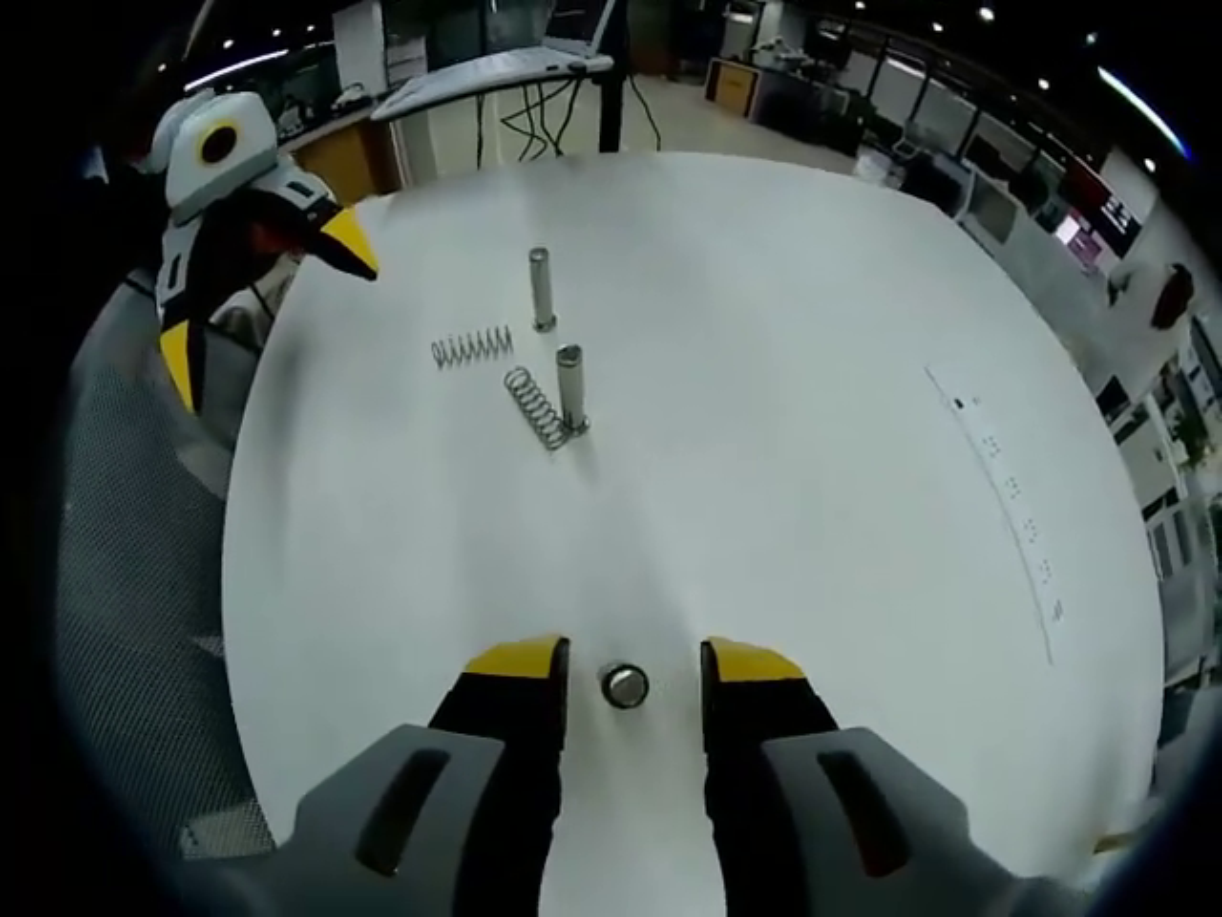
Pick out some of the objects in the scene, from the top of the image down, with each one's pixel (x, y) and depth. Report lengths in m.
1. metal cylinder: [539, 258], 0.206 m
2. metal coil spring: [455, 350], 0.245 m
3. metal cylinder: [569, 367], 0.174 m
4. white desk: [638, 409], 0.233 m
5. metal coil spring: [537, 409], 0.227 m
6. metal cylinder: [623, 684], 0.114 m

